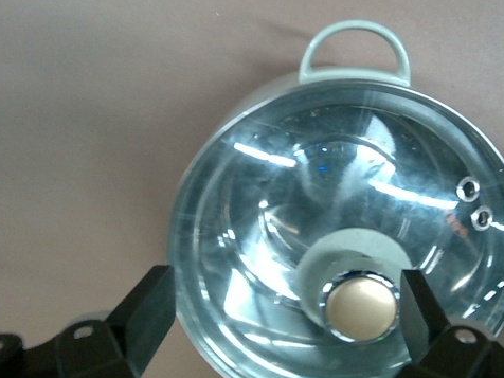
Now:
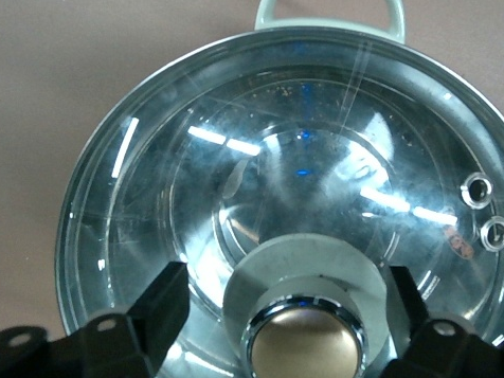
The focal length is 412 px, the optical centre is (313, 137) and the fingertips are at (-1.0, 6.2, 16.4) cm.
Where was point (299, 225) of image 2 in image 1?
[329, 218]
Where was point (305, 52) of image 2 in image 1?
[337, 96]
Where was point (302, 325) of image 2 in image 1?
[356, 289]
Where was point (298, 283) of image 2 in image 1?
[349, 262]
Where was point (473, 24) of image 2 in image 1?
[459, 45]
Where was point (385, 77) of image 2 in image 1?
[397, 109]
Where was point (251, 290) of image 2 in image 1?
[314, 270]
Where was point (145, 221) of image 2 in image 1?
[211, 228]
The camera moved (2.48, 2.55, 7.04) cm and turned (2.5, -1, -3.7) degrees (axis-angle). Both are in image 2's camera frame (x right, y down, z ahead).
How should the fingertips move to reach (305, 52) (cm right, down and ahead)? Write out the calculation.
Match in image 1: (337, 96)
Lens distortion: small
Corrected for the turn = (337, 96) rotated by (-2.5, 1, 3.7) degrees = (346, 116)
Parallax in y = 116 - 52 = 64 px
Pixels from centre = 116 - 137 = -21 px
Depth = (focal length * move down - pixels from centre * move ahead) / parallax = (412 * 2.55 - (-21) * 7.04) / 64 = (1050.6 - (-147.84)) / 64 = 1198.44 / 64 = 18.7 cm
Right of the camera = (x - centre x) * depth / focal length = (305 - 313) * 18.7 / 412 = -0.4 cm
Down from the camera = (y - centre y) * depth / focal length = (52 - 137) * 18.7 / 412 = -3.9 cm
Offset = (right, down, depth) - fingertips = (-0.4, -3.9, 18.7) - (-1.0, 6.2, 16.4) = (0.6, -10.1, 2.3) cm
Between the fingers? no
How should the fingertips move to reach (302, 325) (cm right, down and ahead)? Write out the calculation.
Match in image 1: (356, 289)
Lens distortion: small
Corrected for the turn = (356, 289) rotated by (-2.5, 1, 3.7) degrees = (353, 313)
Parallax in x = 353 - 302 = 51 px
Pixels from centre = 353 - 313 = 40 px
Depth = (focal length * move right - pixels from centre * move ahead) / parallax = (412 * 2.48 - 40 * 7.04) / 51 = (1021.76 - 281.6) / 51 = 740.16 / 51 = 14.5 cm
Right of the camera = (x - centre x) * depth / focal length = (302 - 313) * 14.5 / 412 = -0.4 cm
Down from the camera = (y - centre y) * depth / focal length = (325 - 137) * 14.5 / 412 = 6.6 cm
Offset = (right, down, depth) - fingertips = (-0.4, 6.6, 14.5) - (-1.0, 6.2, 16.4) = (0.6, 0.4, -1.9) cm
Between the fingers? yes
